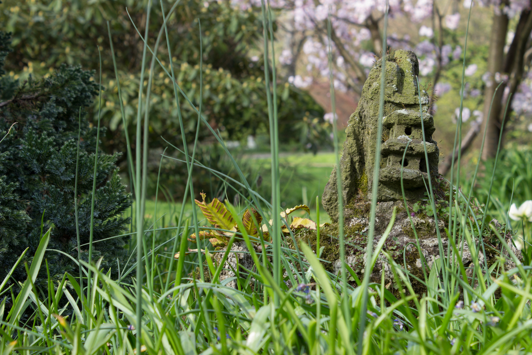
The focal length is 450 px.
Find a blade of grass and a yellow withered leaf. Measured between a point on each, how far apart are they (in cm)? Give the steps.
Blade of grass: at (339, 187), depth ≈ 53.2 cm
Yellow withered leaf: at (216, 213), depth ≈ 95.7 cm
Offset across the image ≈ 20.2 cm
Depth offset = 95.7 - 53.2 = 42.5 cm
Straight-line distance = sqrt(offset across the image^2 + depth offset^2) = sqrt(20.2^2 + 42.5^2) = 47.1 cm
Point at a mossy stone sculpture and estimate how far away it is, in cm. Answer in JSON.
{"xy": [389, 173], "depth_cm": 89.8}
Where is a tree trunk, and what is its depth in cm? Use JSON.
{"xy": [490, 90], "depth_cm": 271.6}
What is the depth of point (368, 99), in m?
0.978
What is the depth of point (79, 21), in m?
2.634
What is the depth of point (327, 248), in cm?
93.0
